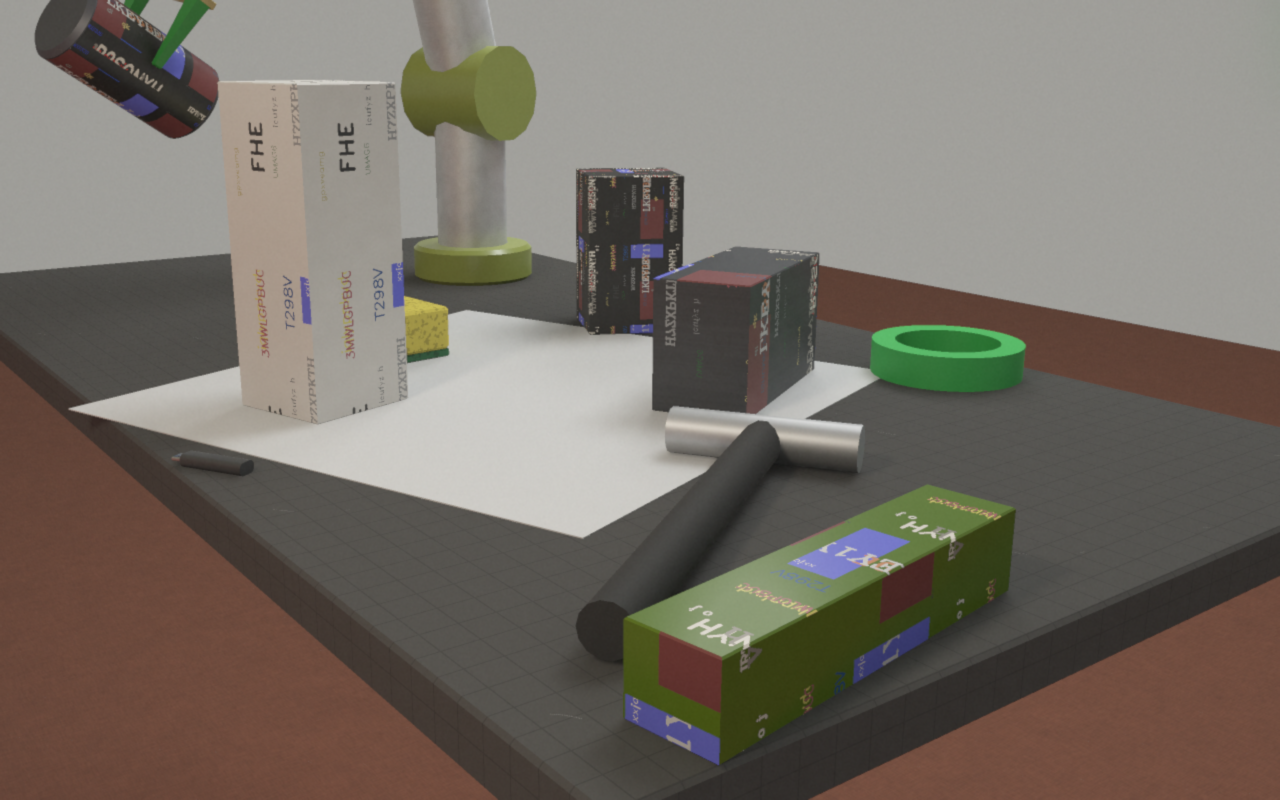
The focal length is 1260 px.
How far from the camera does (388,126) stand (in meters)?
0.787

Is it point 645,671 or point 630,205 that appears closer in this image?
point 645,671

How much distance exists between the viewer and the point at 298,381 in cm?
78.2

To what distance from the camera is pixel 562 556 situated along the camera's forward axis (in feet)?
1.907

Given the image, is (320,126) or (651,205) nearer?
(320,126)

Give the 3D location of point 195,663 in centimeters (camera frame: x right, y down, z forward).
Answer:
(-82.6, 49.0, 233.9)

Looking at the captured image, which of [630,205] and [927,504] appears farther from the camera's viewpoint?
[630,205]

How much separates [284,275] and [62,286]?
579mm

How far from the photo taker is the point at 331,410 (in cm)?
78.7

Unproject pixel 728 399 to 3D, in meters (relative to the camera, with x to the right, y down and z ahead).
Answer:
(0.056, 0.000, 0.794)

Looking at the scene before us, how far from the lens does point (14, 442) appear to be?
3.640 meters

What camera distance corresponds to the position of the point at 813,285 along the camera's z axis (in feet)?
2.952

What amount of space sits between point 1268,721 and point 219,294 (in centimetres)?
189.1

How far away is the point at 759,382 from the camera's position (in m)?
0.809

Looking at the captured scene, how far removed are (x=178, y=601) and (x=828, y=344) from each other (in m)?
1.988

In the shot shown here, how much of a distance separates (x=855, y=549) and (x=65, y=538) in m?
2.836

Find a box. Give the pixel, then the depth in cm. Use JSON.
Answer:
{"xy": [734, 329], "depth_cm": 78.1}

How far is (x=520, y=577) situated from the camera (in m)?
0.558
